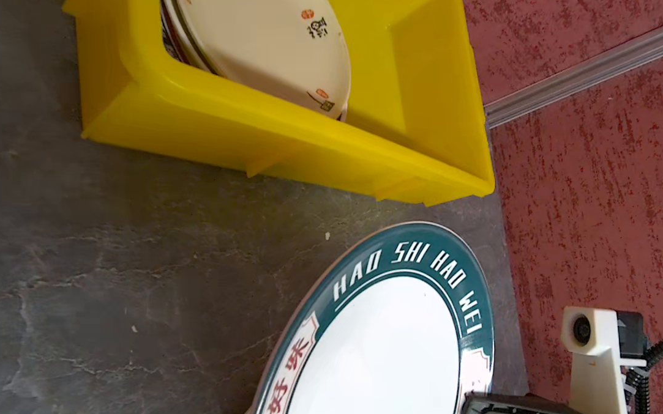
Input: Say which is more distant from the camera: the spot at (158, 71) or the spot at (659, 236).
Output: the spot at (659, 236)
Input: camera to the spot at (78, 320) distance pls
Roughly is fine. Say it as you would aloud.
Output: twenty-two centimetres
Input: What is the depth value of the spot at (74, 276)? Roughly is fine. Say it as you would aloud.
Output: twenty-three centimetres
Input: The spot at (591, 109) nearer to the lens than the spot at (90, 392)? (Y/N)
Output: N
Input: Can you tell how far the spot at (475, 74) is from the camera? Roughly is fine. Say it as you would aloud.
Output: forty-six centimetres
Input: Measure the straight-line distance from the spot at (74, 276) to the spot at (659, 236). Roughly is fine. Say it as you would aloud.
Output: seventy-five centimetres
